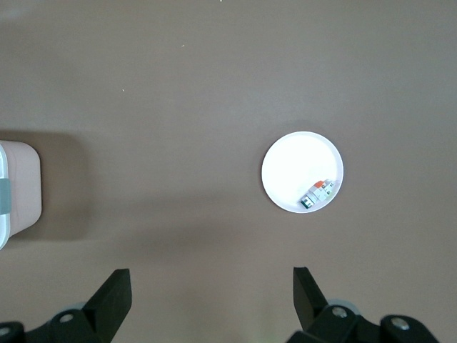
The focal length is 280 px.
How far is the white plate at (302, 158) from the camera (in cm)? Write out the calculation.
Real size ≈ 18.5 cm
Opposite edges: (261, 172), (343, 172)
Size in the image = 343 - 261 = 82 px
Depth = focal length * real size / size in the image = 280 * 18.5 / 82 = 63.2 cm
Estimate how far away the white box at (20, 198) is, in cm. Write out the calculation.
Real size ≈ 18.8 cm
Opposite edges: (20, 142), (20, 231)
Size in the image = 231 - 142 = 89 px
Depth = focal length * real size / size in the image = 280 * 18.8 / 89 = 59.1 cm
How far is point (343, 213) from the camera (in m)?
0.65
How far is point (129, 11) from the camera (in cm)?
60.6
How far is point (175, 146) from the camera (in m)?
0.63
